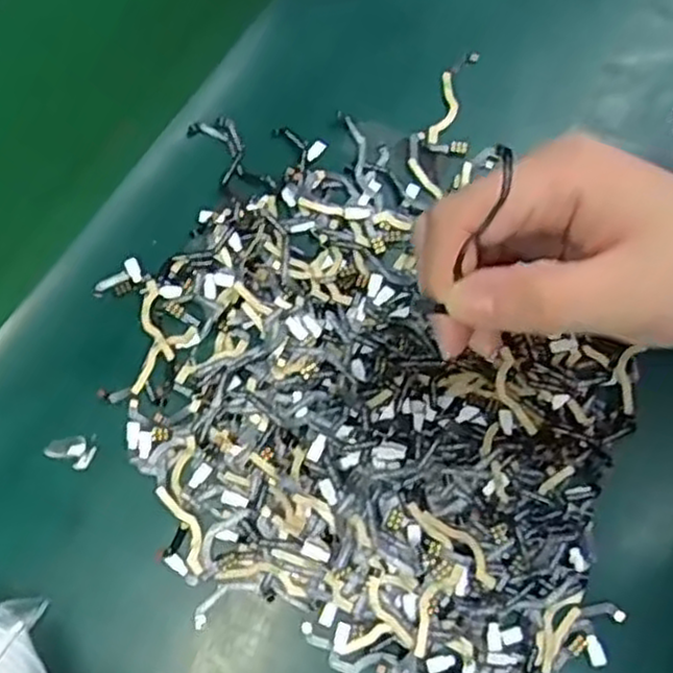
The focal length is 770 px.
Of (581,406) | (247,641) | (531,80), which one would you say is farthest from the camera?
(531,80)

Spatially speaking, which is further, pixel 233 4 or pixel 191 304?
pixel 233 4

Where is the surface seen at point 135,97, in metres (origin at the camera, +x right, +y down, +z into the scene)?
(-0.107, -0.124, 0.399)

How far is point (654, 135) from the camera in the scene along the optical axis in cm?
36.8

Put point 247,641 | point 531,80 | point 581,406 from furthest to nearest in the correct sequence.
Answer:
point 531,80
point 581,406
point 247,641

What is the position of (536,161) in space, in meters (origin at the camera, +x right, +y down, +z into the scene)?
(0.058, -0.052, 0.238)

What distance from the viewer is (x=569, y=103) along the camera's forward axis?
1.218 feet

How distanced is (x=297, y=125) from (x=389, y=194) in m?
0.054

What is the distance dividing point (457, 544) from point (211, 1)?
29.2cm

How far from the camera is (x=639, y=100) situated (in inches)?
14.69

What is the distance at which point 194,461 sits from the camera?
1.018ft

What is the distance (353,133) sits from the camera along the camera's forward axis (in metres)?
0.359

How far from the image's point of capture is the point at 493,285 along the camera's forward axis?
0.239 meters

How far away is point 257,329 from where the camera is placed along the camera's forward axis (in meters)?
0.324

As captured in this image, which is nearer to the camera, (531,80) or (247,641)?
(247,641)

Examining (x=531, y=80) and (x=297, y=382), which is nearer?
(x=297, y=382)

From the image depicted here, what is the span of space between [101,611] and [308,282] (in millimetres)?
161

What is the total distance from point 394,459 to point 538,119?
176 millimetres

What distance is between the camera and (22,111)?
0.394 meters

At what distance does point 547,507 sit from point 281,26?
258 mm

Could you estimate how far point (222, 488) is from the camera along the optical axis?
12.00 inches

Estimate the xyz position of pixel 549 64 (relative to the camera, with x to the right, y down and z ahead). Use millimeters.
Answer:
(97, -126, 377)

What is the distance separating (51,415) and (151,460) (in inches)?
1.89
